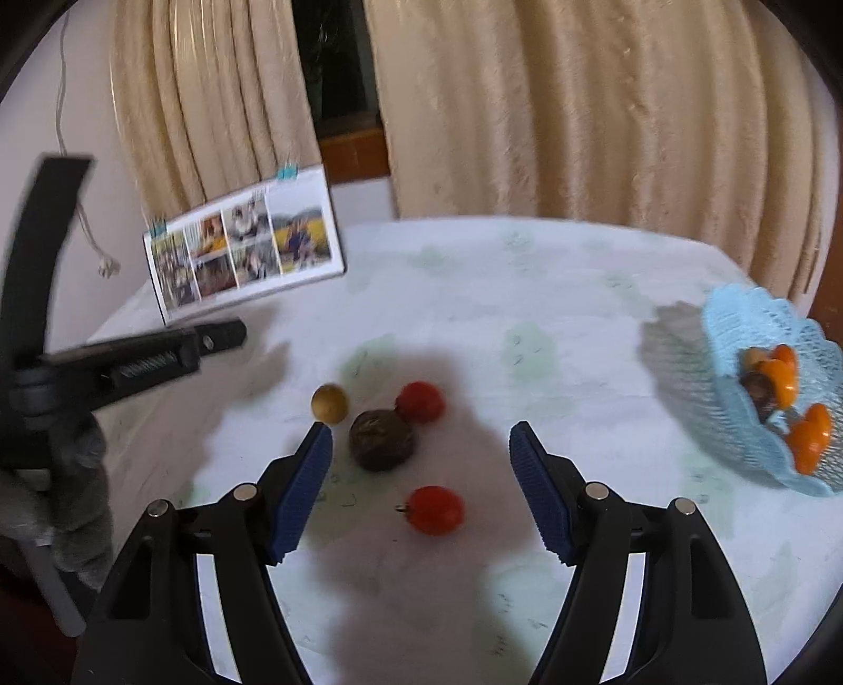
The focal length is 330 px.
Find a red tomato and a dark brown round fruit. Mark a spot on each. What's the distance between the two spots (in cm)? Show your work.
Red tomato: at (420, 403), depth ≈ 19.3 cm
Dark brown round fruit: at (382, 441), depth ≈ 17.3 cm
Offset across the image ≈ 2.8 cm
Depth offset = 19.3 − 17.3 = 2.0 cm
Straight-line distance = √(offset across the image² + depth offset²) = √(2.8² + 2.0²) = 3.4 cm
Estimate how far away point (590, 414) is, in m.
0.19
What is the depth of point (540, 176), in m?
0.60
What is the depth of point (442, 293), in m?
0.33
